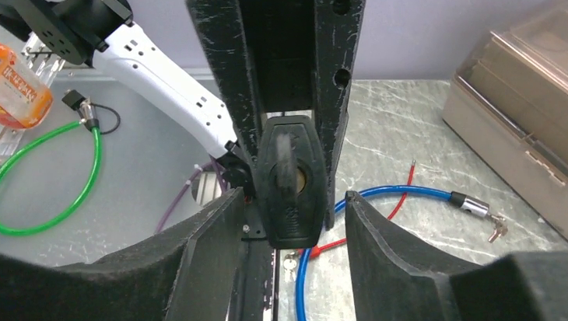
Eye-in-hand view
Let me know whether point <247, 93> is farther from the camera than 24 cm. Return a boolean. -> false
